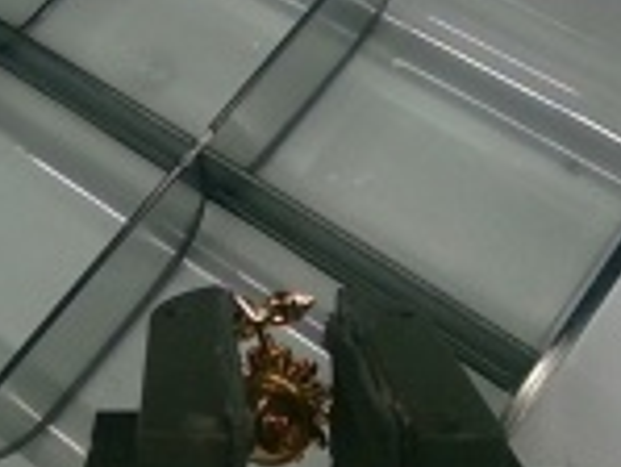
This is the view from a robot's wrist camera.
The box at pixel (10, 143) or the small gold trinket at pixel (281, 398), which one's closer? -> The small gold trinket.
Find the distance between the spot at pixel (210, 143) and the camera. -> 14.7 cm.
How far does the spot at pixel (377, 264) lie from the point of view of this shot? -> 15.4 cm.
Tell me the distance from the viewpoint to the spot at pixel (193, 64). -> 18.0 cm.
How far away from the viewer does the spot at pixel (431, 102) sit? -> 17.4 cm.
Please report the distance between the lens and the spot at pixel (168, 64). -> 18.0 cm.
